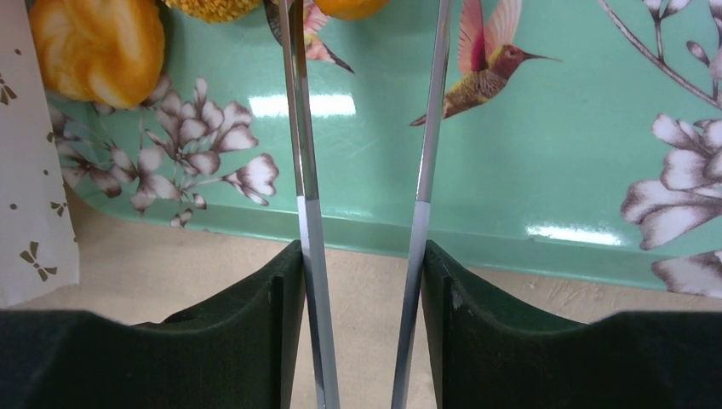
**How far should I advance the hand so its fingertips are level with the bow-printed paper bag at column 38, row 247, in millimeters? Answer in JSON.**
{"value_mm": 6}

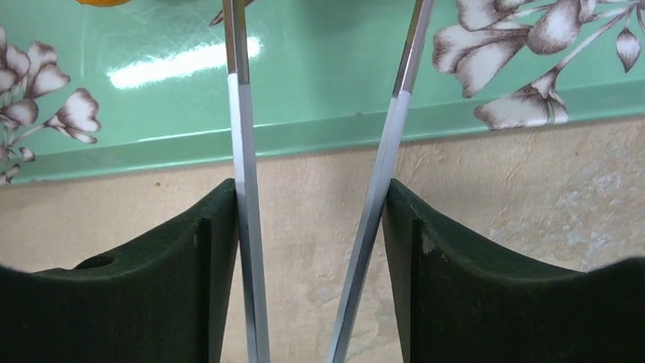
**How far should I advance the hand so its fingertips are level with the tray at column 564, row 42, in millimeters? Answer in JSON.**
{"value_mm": 63}

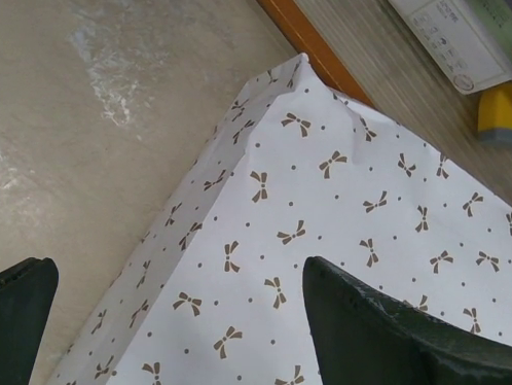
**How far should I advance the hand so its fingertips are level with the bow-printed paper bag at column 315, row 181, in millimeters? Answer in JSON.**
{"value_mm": 97}

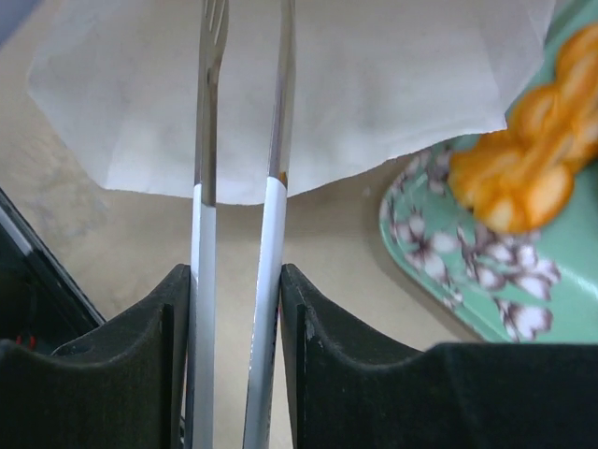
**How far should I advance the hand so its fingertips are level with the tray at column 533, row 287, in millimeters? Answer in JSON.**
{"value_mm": 55}

